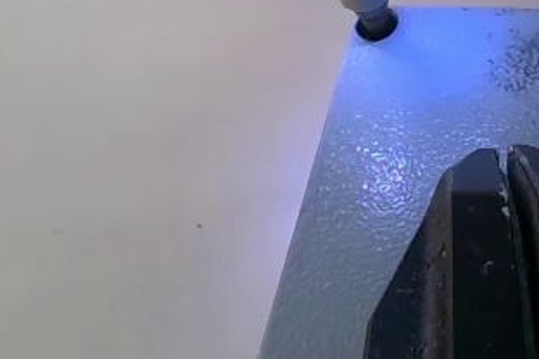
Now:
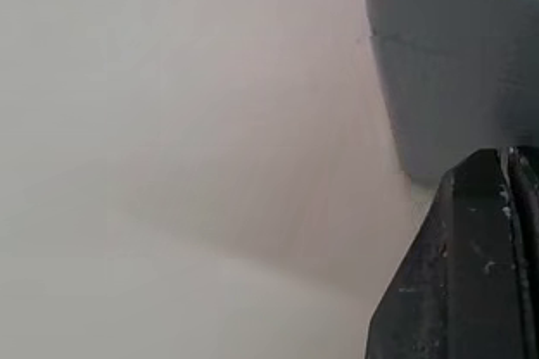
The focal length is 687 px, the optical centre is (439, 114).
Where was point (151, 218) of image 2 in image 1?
out of view
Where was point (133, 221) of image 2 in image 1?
out of view
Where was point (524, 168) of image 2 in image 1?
on the gripper
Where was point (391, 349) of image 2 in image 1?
on the gripper
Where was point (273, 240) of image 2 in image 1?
out of view
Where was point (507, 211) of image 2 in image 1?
on the gripper
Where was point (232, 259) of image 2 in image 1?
out of view
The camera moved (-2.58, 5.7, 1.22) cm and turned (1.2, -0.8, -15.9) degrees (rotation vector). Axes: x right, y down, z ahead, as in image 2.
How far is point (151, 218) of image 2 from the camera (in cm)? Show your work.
In image 1: out of view, so can't triangulate
Estimated depth ~ 12.6 cm
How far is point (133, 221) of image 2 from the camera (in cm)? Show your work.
In image 1: out of view, so can't triangulate
Estimated depth ~ 12.6 cm
